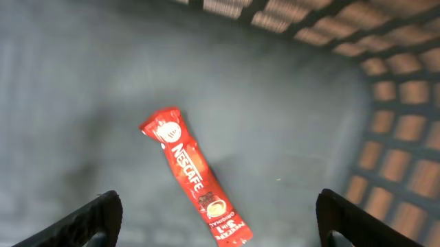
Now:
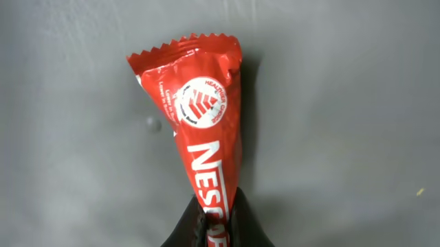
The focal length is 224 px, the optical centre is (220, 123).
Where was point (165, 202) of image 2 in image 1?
[167, 189]
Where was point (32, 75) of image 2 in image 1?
[112, 128]
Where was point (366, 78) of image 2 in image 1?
[253, 133]
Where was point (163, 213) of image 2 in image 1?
[165, 195]
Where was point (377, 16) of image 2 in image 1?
[254, 112]
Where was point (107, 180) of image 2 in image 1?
[138, 178]
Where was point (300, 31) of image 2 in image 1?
[228, 116]
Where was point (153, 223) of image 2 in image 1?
[159, 201]
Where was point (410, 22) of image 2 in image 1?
[265, 115]
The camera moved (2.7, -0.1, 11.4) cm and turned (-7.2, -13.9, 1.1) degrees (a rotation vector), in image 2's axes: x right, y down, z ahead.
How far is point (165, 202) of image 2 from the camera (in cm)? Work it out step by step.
Match in image 1: (167, 189)
Lens distortion: small
With the camera's turn undone = (167, 189) rotated by (7.2, 13.9, -1.1) degrees = (224, 158)
Shift in x = 224 - 165 = 59 px
Pixels from centre = 224 - 220 = 4 px
Depth = (focal length * move right - pixels from centre * move ahead) / shift = (224 * 2.7 - 4 * 11.4) / 59 = (604.8 - 45.6) / 59 = 559.2 / 59 = 9.5 cm
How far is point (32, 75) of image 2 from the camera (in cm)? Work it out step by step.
Match in image 1: (112, 128)
Lens distortion: small
With the camera's turn undone = (112, 128) rotated by (7.2, 13.9, -1.1) degrees = (173, 102)
Shift in x = 173 - 32 = 141 px
Pixels from centre = 173 - 220 = -47 px
Depth = (focal length * move right - pixels from centre * move ahead) / shift = (224 * 2.7 - (-47) * 11.4) / 141 = (604.8 - (-535.8)) / 141 = 1140.6 / 141 = 8.1 cm
